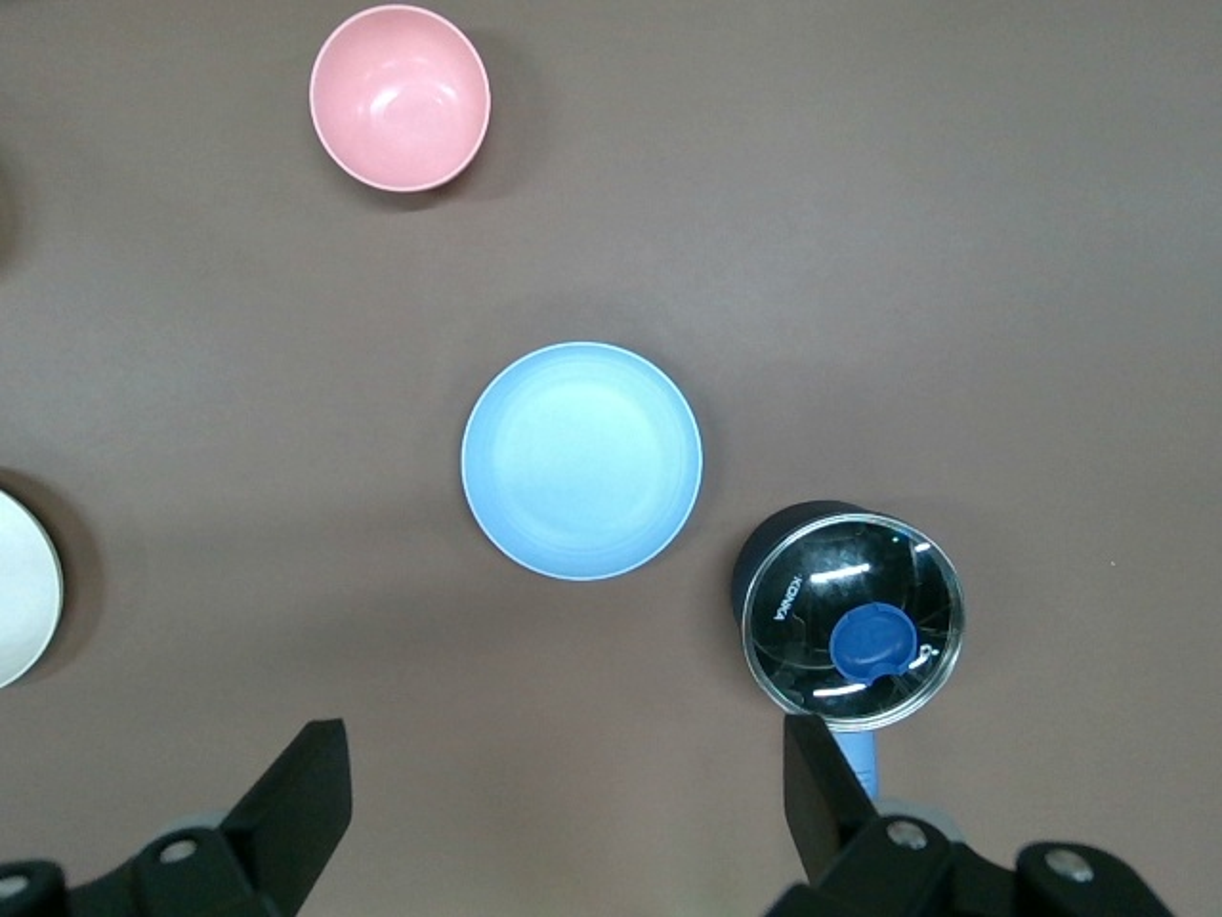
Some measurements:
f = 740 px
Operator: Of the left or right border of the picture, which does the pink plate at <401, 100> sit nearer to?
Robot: left
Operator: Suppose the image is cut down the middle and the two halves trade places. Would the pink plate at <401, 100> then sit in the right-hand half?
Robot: yes
